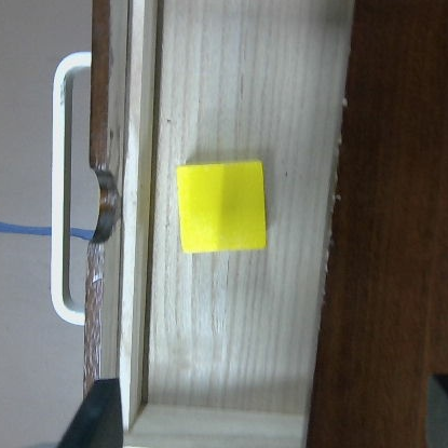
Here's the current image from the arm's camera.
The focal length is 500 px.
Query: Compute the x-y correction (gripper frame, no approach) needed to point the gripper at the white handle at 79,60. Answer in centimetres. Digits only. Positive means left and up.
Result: [+10, +13]
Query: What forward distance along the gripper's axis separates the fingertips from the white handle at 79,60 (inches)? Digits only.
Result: 6
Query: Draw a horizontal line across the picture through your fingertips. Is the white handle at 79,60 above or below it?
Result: above
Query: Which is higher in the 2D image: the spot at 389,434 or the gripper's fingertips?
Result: the gripper's fingertips
